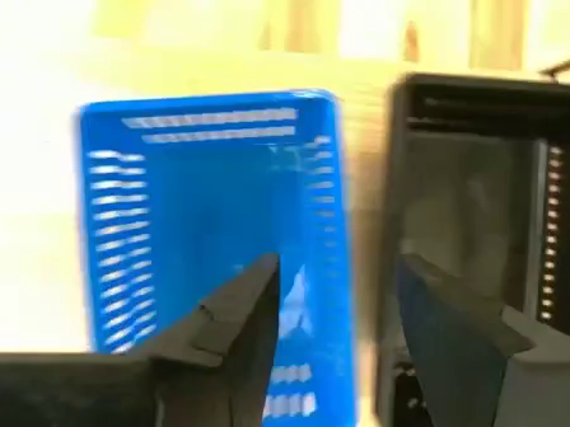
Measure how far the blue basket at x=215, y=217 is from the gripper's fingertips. 141 millimeters
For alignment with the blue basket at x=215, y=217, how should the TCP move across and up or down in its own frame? 63 millimeters left, 34 millimeters down
